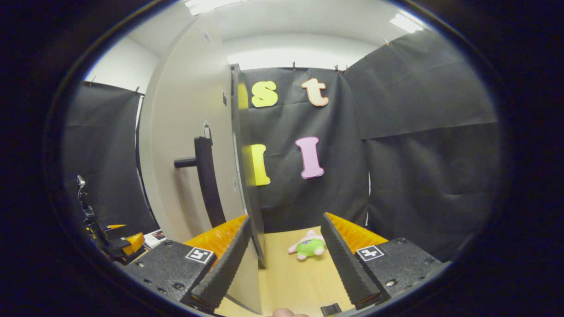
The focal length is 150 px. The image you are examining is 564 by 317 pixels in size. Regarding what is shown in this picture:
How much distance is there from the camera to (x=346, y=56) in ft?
3.407

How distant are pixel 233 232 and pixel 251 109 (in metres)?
1.001

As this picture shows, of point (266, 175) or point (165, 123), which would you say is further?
point (266, 175)

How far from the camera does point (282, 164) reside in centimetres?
92.9

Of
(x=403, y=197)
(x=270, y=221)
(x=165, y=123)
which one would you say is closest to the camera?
(x=165, y=123)

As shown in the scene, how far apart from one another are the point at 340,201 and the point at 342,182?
0.148 m

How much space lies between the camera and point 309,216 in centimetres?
89.6

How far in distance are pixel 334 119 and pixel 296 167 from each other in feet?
1.560

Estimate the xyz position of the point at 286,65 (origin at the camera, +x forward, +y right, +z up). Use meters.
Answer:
(1.056, 0.041, 0.929)

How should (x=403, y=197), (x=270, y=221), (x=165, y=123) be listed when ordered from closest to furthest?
(x=165, y=123)
(x=403, y=197)
(x=270, y=221)

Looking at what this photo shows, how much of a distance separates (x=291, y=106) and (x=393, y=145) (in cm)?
73.4

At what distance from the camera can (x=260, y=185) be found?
2.966 ft

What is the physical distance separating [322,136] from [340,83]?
0.561 meters

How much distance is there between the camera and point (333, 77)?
1021mm

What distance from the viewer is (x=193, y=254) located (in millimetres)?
59

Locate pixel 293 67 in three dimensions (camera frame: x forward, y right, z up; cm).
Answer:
(102.7, 10.1, 87.3)

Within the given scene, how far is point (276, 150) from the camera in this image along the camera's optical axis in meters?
0.940

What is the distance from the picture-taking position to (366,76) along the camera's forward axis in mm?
780

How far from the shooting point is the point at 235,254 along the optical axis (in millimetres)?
83

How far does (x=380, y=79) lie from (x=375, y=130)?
0.403m

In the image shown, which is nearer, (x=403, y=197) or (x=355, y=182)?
(x=403, y=197)

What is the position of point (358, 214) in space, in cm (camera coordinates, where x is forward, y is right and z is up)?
(90.2, 55.5, -45.6)
